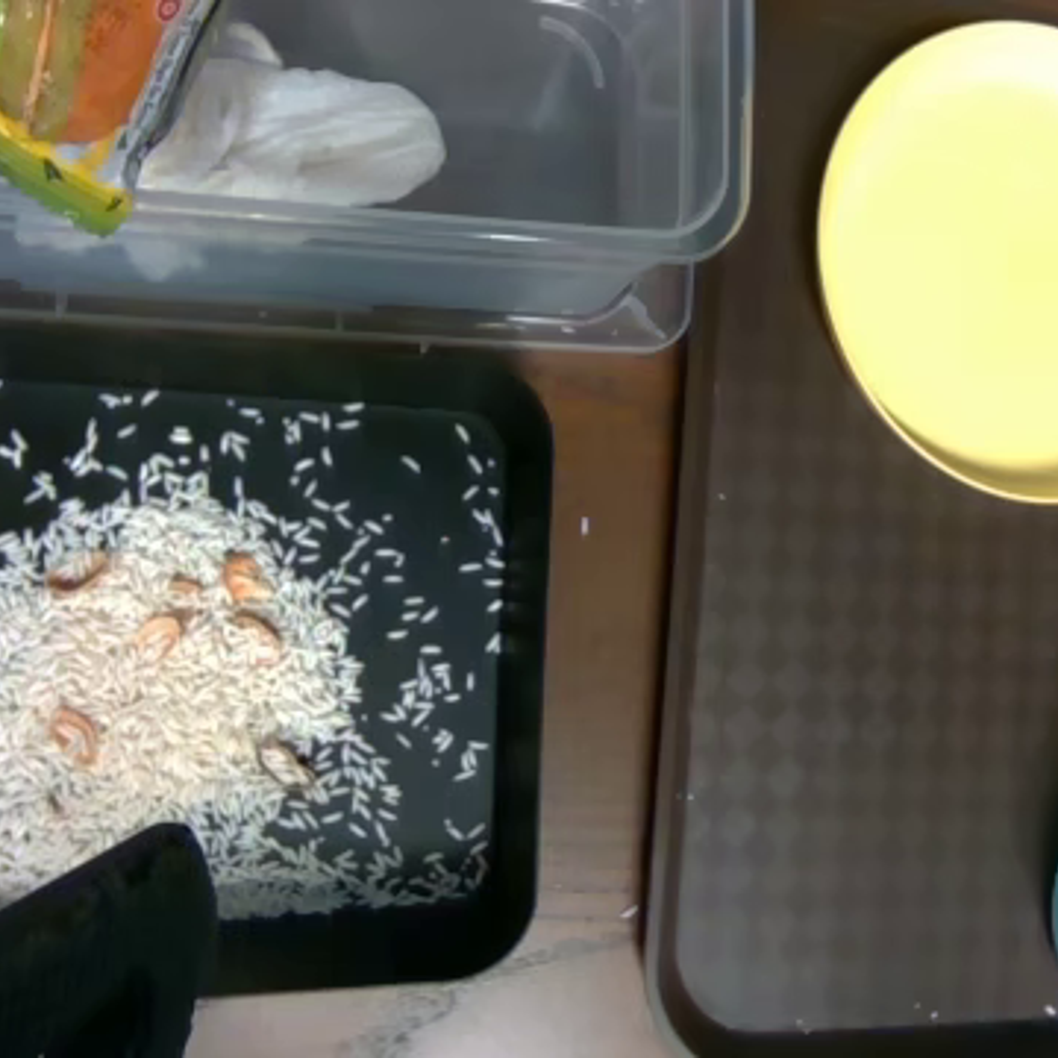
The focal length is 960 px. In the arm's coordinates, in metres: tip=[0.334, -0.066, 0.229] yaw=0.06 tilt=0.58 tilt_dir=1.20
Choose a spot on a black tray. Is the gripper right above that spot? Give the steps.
Black tray: pixel (889, 750)
Going straight down, the gripper lands at: (451, 671)
Gap right in the image ~ 0.163 m
Gap up in the image ~ -0.032 m
Image right, in the arm's axes = (cos(yaw), sin(yaw)) = (cos(0.06), sin(0.06)) = (0.998, 0.060)
Image up, in the arm's axes = (-sin(yaw), cos(yaw)) = (-0.060, 0.998)
Move = gap right * image right + gap up * image up = 0.163 * (0.998, 0.060) + (-0.032) * (-0.060, 0.998) = (0.165, -0.022) m
Target = tip + move = (0.334, -0.066) + (0.165, -0.022) = (0.499, -0.088) m
Length of the move = sqrt(0.165**2 + (-0.022)**2) = 0.166 m
Lined up (within 0.02 m)? 0.166 >= 0.02, so no
